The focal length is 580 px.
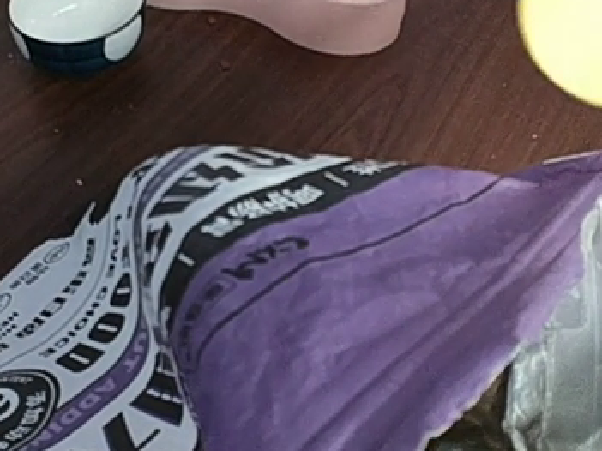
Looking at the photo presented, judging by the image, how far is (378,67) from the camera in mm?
517

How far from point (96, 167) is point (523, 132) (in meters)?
0.383

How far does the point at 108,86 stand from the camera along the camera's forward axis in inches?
17.65

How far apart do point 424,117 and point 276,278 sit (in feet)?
1.405

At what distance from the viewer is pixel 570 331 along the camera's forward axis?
0.540 feet

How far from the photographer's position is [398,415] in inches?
2.86

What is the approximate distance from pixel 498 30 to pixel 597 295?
504 mm

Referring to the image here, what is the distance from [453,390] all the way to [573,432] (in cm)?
11.6

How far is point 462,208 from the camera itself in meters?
0.117

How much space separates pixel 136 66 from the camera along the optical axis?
46.4cm

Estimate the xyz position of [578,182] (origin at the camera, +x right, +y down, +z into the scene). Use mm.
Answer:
(66, -9, 127)

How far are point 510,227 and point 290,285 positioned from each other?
0.151 feet

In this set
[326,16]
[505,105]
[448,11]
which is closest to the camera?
[326,16]

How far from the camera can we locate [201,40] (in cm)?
49.2

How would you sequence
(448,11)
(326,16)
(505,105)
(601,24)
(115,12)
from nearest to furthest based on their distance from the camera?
(601,24) < (115,12) < (326,16) < (505,105) < (448,11)

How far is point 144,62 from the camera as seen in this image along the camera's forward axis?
0.468 meters

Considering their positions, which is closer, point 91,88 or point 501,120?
point 91,88

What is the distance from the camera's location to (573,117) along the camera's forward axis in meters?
0.546

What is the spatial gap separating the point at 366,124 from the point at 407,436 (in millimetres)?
428

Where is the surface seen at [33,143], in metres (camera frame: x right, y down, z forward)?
(-0.205, -0.063, 0.408)

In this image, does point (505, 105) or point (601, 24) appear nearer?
point (601, 24)

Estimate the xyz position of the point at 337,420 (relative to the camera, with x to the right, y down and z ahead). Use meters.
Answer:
(0.005, 0.026, 0.073)

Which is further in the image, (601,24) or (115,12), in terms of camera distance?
(115,12)
